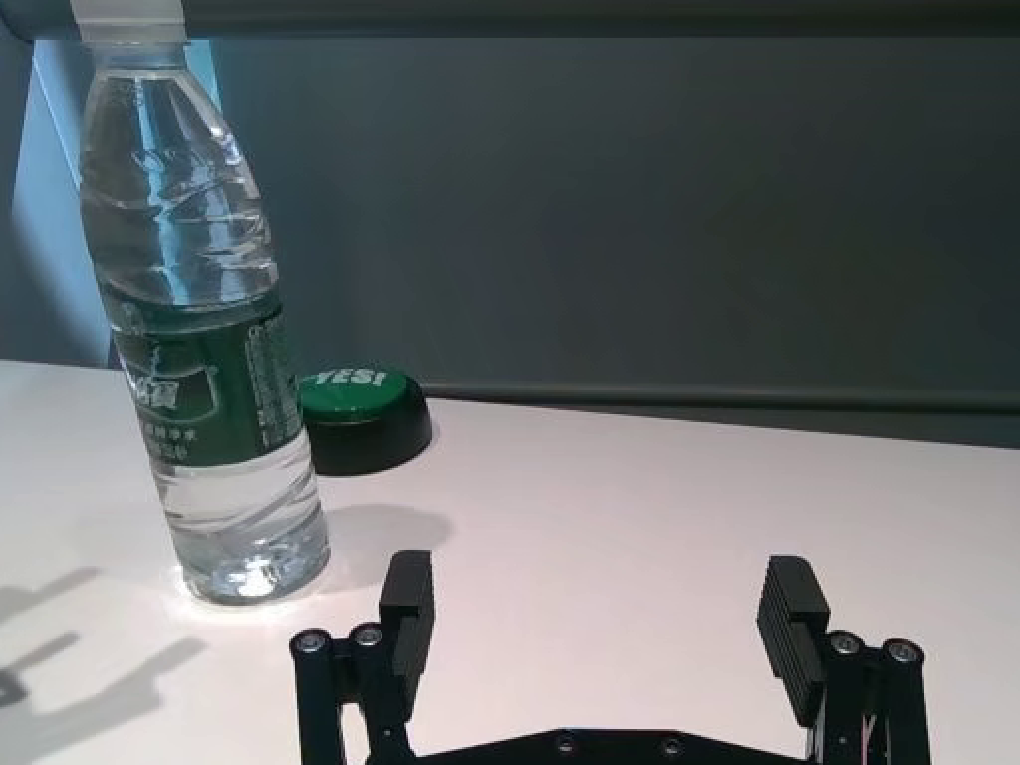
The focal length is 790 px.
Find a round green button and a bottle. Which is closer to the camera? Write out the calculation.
Round green button: pixel (357, 405), depth ≈ 41.3 cm
Bottle: pixel (204, 351), depth ≈ 26.7 cm
Depths: 26.7 < 41.3
Closer: bottle
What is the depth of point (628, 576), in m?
0.342
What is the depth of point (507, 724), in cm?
27.0
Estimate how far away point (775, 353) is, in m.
0.964
